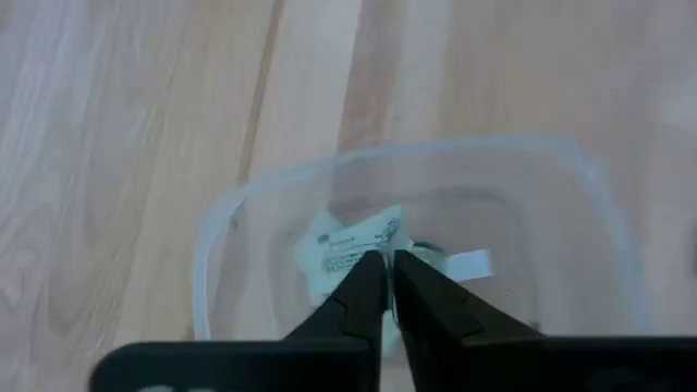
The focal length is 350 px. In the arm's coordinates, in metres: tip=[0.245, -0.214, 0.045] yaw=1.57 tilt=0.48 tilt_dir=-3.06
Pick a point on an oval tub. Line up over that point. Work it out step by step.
Oval tub: pixel (223, 228)
Spot straight below the gripper: (378, 255)
Error right in the image ~ -0.079 m
Error up in the image ~ 0.013 m
Image right, in the arm's axes = (cos(yaw), sin(yaw)) = (cos(1.57), sin(1.57)) = (0.001, 1.000)
Image up, in the arm's axes = (-sin(yaw), cos(yaw)) = (-1.000, 0.001)
Move = error right * image right + error up * image up = -0.079 * (0.001, 1.000) + 0.013 * (-1.000, 0.001) = (-0.013, -0.079) m
Target = tip + move = (0.245, -0.214) + (-0.013, -0.079) = (0.232, -0.293) m
Length of the move = sqrt((-0.013)**2 + (-0.079)**2) = 0.080 m
Lined up already (within 0.02 m)? 0.080 >= 0.02, so no
